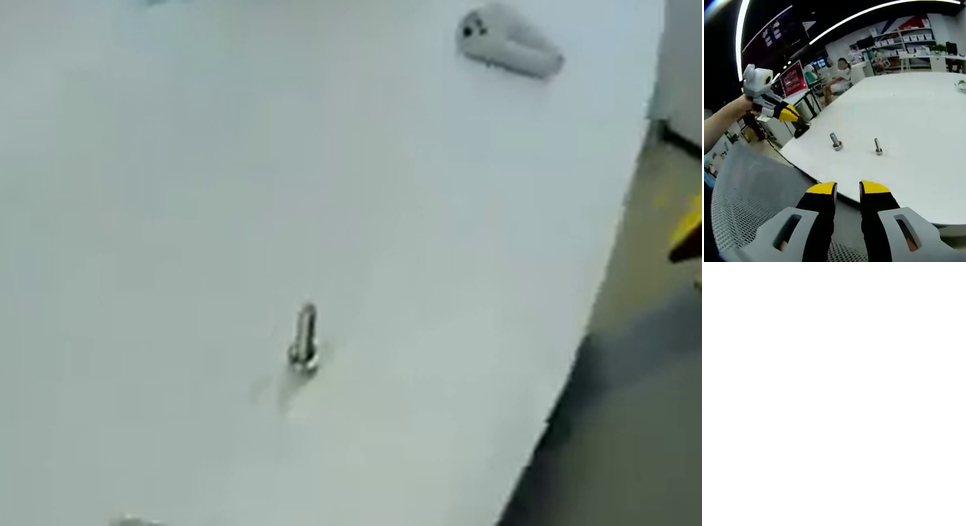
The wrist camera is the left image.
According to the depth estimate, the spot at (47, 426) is 32.2cm from the camera.
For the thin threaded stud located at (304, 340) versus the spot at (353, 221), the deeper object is the spot at (353, 221).
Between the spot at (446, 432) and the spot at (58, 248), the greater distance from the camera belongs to the spot at (58, 248).
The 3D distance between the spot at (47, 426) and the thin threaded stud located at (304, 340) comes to 17.8cm.
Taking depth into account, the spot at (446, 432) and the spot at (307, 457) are 9.1cm apart.
